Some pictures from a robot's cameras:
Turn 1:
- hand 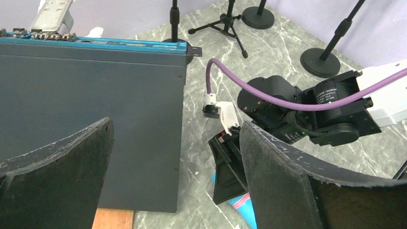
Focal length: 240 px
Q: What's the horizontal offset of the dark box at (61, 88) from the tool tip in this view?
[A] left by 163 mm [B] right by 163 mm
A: [A] left by 163 mm
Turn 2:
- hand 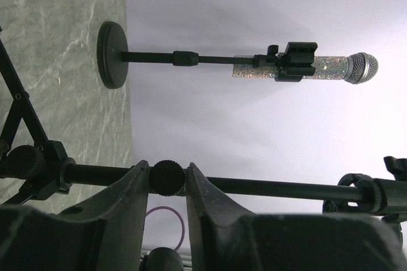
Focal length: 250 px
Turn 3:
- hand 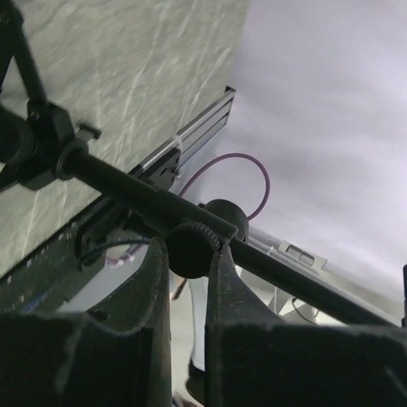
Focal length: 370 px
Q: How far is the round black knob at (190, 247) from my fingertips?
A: 17 mm
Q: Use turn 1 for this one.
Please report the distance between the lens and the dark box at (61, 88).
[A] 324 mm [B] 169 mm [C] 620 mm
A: [A] 324 mm
